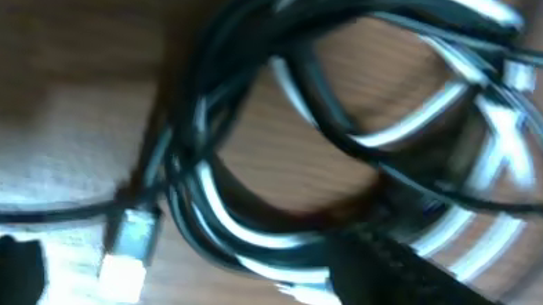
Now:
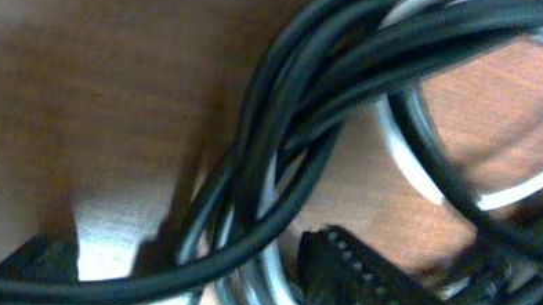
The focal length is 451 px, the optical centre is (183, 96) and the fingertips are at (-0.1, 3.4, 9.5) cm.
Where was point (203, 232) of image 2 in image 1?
[162, 168]
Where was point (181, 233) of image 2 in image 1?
[145, 167]
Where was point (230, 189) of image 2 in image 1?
[179, 133]
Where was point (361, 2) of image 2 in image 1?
out of view
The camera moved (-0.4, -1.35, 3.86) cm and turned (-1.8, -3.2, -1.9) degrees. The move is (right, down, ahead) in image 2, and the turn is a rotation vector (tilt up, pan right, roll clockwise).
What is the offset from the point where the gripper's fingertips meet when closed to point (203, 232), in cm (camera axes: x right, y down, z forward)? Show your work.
Same point in image 1: (162, 168)
Lens distortion: small
With the camera's turn undone = (162, 168) rotated by (1.8, 3.2, 1.9) degrees = (185, 153)
Disparity in y = 153 - 232 = -79 px
Pixels from centre = 153 - 96 = 57 px
Depth = (focal length * move down - pixels from centre * move ahead) / disparity = (451 * (-1.35) - 57 * 3.86) / (-79) = (-608.85 - 220.02) / (-79) = -828.87 / (-79) = 10.5 cm
Right of the camera = (x - centre x) * depth / focal length = (203 - 183) * 10.5 / 451 = 0.5 cm
Down from the camera = (y - centre y) * depth / focal length = (232 - 96) * 10.5 / 451 = 3.2 cm
Offset = (right, down, depth) - fingertips = (0.5, 3.2, 10.5) - (-0.1, 3.4, 9.5) = (0.6, -0.2, 1.0) cm
Would closing now pinch that exact spot? maybe
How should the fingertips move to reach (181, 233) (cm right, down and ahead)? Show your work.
Same point in image 1: (145, 167)
Lens distortion: small
With the camera's turn undone = (145, 167) rotated by (1.8, 3.2, 1.9) degrees = (168, 151)
Disparity in y = 151 - 233 = -82 px
Pixels from centre = 151 - 96 = 55 px
Depth = (focal length * move down - pixels from centre * move ahead) / disparity = (451 * (-1.35) - 55 * 3.86) / (-82) = (-608.85 - 212.3) / (-82) = -821.15 / (-82) = 10.0 cm
Right of the camera = (x - centre x) * depth / focal length = (181 - 183) * 10.0 / 451 = 0.0 cm
Down from the camera = (y - centre y) * depth / focal length = (233 - 96) * 10.0 / 451 = 3.0 cm
Offset = (right, down, depth) - fingertips = (0.0, 3.0, 10.0) - (-0.1, 3.4, 9.5) = (0.1, -0.4, 0.5) cm
Would closing now pinch that exact spot? maybe
